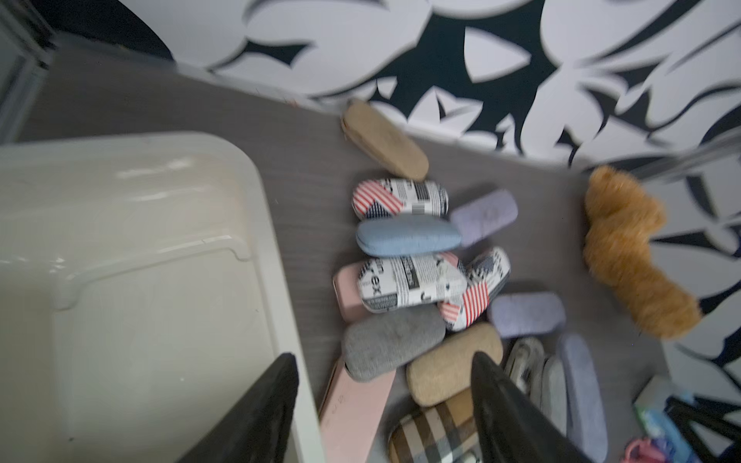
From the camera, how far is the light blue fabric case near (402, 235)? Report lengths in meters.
0.333 m

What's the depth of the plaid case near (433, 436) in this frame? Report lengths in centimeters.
31.6 cm

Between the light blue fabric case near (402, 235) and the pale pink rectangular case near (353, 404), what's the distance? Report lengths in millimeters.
193 mm

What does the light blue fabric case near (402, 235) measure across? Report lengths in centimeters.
5.2 cm

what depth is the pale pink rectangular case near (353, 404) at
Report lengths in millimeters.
296 mm

